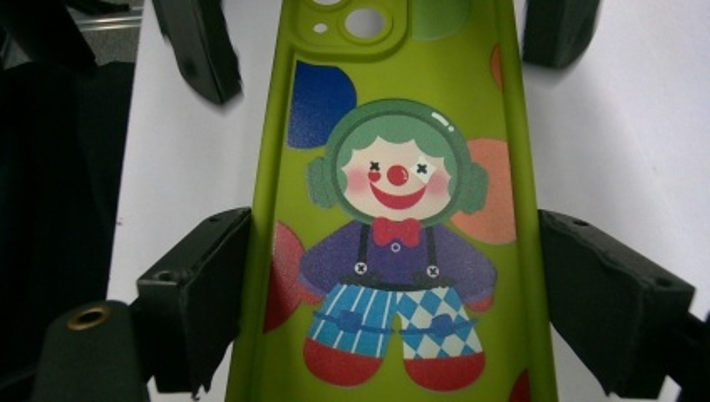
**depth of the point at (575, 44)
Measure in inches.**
Depth: 3.6 in.

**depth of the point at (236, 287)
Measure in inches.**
Depth: 3.0 in.

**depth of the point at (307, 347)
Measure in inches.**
Depth: 3.0 in.

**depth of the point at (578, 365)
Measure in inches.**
Depth: 5.5 in.

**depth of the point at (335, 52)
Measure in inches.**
Depth: 3.7 in.

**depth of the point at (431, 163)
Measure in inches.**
Depth: 3.4 in.

